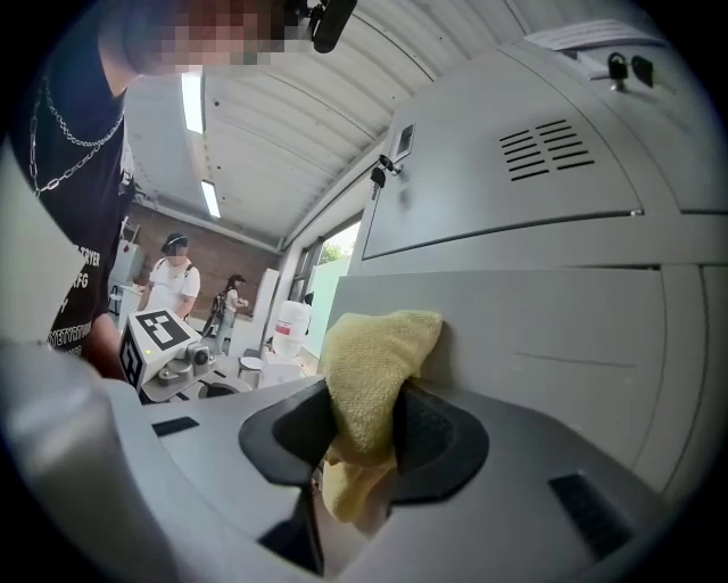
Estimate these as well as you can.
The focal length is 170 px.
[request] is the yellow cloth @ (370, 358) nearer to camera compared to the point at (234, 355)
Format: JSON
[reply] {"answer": true}
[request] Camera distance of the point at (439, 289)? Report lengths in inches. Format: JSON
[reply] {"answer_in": 4.7}
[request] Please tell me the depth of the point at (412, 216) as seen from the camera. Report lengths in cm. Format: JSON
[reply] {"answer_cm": 17.6}
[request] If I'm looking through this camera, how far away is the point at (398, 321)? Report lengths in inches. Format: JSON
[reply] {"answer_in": 3.8}
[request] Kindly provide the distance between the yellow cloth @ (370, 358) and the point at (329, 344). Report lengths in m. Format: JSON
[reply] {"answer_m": 0.027}
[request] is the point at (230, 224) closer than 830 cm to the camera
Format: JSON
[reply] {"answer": true}
